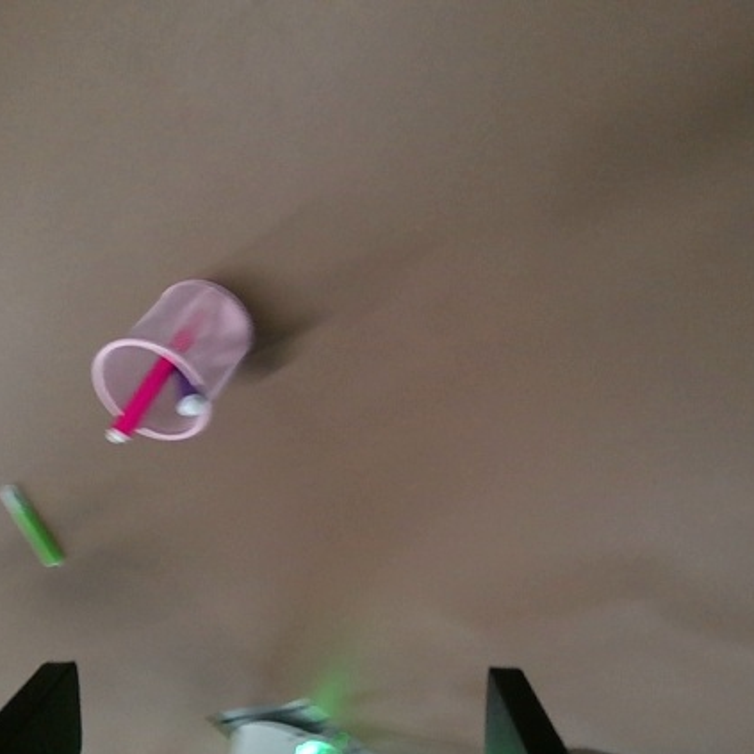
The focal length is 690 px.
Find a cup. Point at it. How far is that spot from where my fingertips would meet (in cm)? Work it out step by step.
Where the fingertips would meet: at (290, 681), depth ≈ 16.4 cm
Cup: at (172, 360), depth ≈ 49.3 cm
Ahead = object depth - fingertip depth = 49.3 - 16.4 = 32.9 cm
Right of the fingertips ≈ -10.6 cm
Down from the fingertips ≈ -10.9 cm
Total distance = √(ahead² + right² + down²) = √(32.9² + (-10.6)² + (-10.9)²) = 36.2 cm
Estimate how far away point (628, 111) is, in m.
0.393
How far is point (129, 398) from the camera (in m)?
0.534
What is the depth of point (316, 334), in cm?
55.2
